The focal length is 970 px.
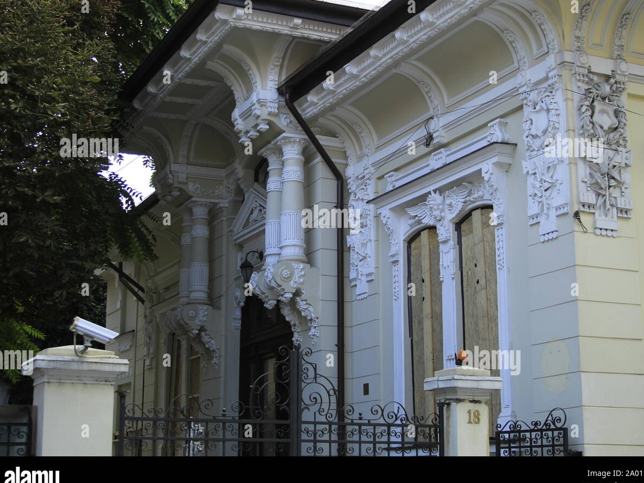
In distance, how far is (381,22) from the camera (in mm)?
12378

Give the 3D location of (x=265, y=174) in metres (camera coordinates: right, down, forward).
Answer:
(-1.02, -1.20, 17.44)

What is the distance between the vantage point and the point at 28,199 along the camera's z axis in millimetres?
13117

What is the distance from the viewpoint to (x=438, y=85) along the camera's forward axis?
41.5 ft

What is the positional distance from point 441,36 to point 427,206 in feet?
7.40

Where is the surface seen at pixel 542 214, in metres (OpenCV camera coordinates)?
(2.40, -0.29, 10.51)

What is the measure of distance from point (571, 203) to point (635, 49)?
86.0 inches

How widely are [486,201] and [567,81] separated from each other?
6.20 ft

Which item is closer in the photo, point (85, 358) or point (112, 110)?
point (85, 358)

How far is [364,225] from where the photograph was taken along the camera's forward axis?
14.1m

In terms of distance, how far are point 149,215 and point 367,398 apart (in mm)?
6242

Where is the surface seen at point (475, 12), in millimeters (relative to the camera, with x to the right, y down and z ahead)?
(1753, -2619, 11056)

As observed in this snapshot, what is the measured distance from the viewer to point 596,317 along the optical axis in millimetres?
9902

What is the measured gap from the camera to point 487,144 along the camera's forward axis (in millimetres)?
11471

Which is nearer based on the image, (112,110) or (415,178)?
(415,178)

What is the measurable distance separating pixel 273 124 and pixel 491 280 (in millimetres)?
4737

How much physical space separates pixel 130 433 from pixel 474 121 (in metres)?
5.84

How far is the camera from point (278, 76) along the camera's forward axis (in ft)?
48.0

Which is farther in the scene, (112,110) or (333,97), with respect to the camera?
(112,110)

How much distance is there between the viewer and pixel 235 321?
17.7 meters

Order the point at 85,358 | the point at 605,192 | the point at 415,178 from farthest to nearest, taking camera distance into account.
the point at 415,178 → the point at 605,192 → the point at 85,358

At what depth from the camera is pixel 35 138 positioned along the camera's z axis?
13.3 metres

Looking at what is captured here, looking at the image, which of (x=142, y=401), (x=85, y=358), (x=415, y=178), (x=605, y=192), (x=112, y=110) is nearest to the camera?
(x=85, y=358)
